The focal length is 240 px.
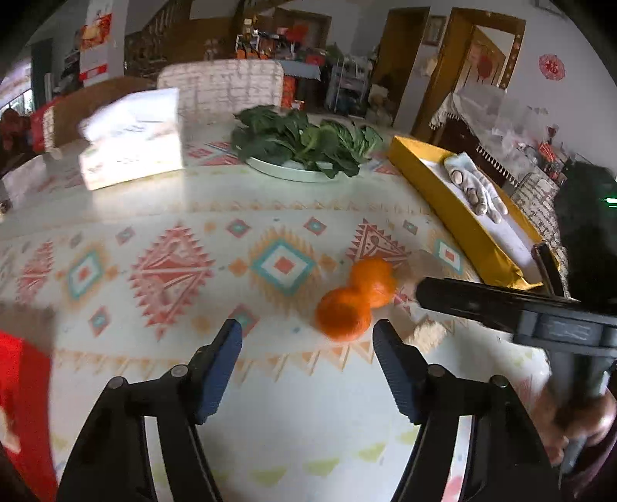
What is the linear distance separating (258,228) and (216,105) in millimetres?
634

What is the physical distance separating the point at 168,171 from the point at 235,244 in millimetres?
155

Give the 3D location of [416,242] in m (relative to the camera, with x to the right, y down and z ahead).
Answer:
(0.116, -0.019, 0.234)

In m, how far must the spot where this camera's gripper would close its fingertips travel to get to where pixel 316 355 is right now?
0.028

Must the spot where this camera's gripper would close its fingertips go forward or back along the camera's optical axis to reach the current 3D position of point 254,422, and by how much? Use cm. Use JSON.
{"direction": "back", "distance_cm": 2.3}

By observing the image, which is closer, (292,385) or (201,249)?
(292,385)

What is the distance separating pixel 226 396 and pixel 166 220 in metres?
0.164

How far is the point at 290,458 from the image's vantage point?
97 millimetres

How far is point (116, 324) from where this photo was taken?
0.122 m

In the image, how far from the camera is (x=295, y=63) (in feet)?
6.126

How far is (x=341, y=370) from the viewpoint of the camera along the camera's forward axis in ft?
0.451

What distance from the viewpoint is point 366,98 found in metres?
2.950

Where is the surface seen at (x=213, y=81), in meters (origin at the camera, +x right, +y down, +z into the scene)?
(-0.285, -0.543, 0.526)

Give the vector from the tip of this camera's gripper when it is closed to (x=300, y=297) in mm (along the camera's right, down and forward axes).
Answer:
(-5, -8, 37)

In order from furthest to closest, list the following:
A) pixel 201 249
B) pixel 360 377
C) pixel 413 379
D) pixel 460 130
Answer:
1. pixel 460 130
2. pixel 201 249
3. pixel 360 377
4. pixel 413 379

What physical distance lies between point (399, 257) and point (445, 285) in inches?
3.86

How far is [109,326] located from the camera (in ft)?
0.391

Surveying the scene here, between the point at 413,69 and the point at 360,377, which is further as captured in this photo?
the point at 413,69

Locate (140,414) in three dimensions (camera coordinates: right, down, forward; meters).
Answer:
(-0.058, 0.054, 0.054)

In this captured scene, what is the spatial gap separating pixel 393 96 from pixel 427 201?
3209mm

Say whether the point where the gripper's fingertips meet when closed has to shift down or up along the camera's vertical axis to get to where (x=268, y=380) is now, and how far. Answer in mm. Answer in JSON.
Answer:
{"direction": "down", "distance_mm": 36}

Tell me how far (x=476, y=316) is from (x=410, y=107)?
3.017m

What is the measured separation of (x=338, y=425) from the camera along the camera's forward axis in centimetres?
11.4

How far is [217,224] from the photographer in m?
0.200

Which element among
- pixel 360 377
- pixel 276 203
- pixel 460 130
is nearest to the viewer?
pixel 360 377

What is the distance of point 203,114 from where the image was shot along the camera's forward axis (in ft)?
1.911

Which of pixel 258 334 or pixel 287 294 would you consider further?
pixel 287 294
